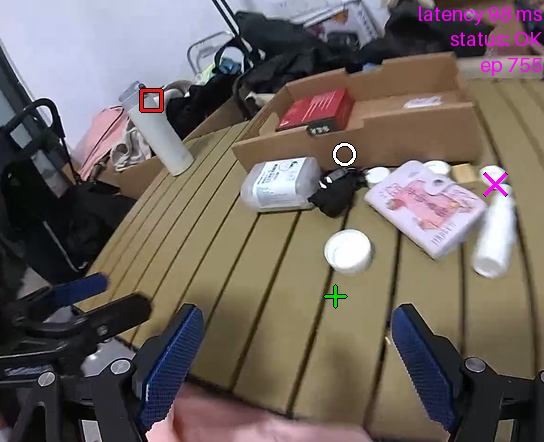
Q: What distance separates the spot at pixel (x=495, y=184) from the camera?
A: 0.218 metres
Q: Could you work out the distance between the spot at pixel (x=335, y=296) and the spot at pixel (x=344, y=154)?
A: 0.161 metres
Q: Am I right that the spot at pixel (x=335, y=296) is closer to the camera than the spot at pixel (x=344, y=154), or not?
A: yes
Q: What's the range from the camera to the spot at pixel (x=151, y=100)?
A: 0.508 metres
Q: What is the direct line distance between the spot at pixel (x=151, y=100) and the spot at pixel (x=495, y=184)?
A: 0.582 metres
